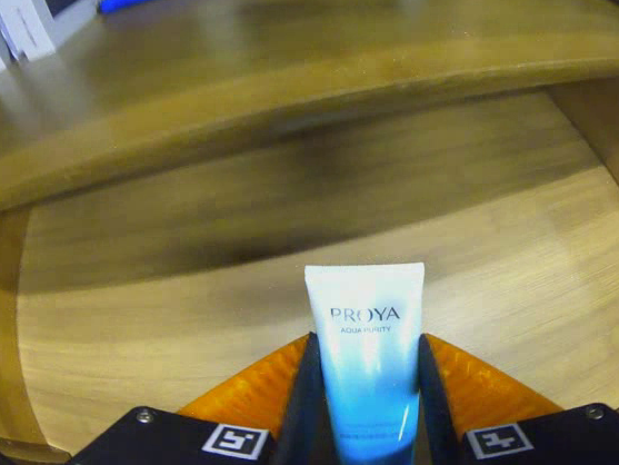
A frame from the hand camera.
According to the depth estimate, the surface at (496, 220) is 206 millimetres from the camera.
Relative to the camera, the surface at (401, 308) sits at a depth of 130 millimetres.
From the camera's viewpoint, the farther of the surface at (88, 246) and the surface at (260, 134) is the surface at (88, 246).
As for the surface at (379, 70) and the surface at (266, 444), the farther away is the surface at (379, 70).
